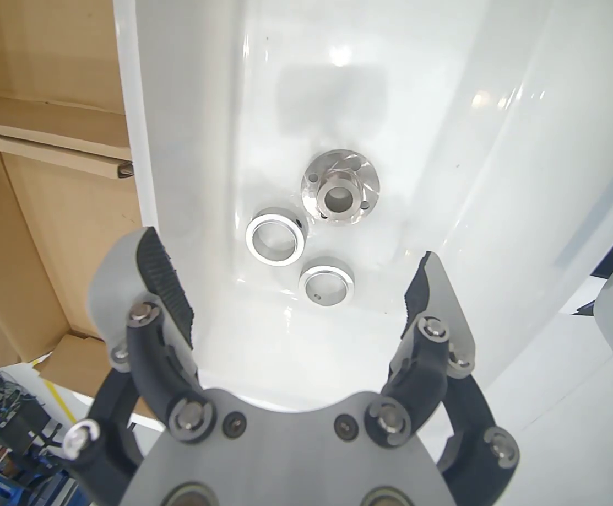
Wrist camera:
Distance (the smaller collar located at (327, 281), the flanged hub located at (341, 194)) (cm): 8.7
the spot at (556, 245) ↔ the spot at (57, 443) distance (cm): 423.8
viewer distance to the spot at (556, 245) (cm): 19.6
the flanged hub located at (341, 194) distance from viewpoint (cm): 18.3
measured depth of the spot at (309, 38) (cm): 14.9
